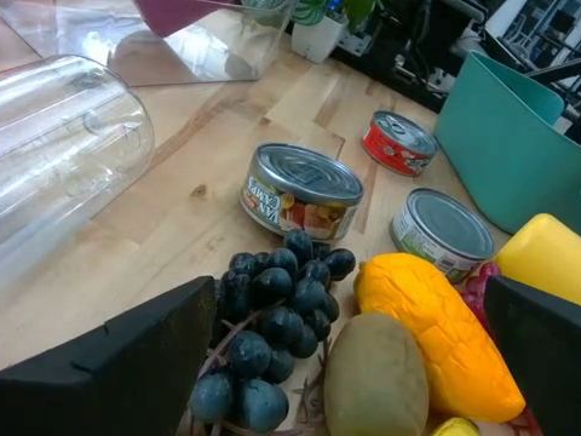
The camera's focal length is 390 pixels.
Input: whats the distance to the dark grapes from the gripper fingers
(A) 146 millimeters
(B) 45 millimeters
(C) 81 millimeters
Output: (C)
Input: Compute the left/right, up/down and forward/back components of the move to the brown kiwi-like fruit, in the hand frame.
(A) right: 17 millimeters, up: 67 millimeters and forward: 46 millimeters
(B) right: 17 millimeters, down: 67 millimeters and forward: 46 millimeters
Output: (B)
